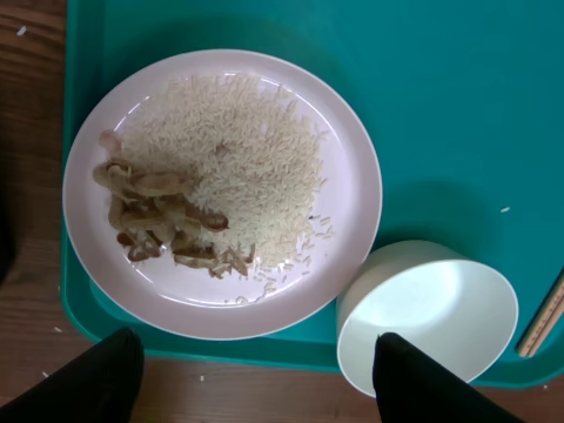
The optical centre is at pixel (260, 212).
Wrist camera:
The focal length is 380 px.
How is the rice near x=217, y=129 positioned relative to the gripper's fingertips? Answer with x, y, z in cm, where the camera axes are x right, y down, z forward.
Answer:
(-2.2, -8.0, 11.8)
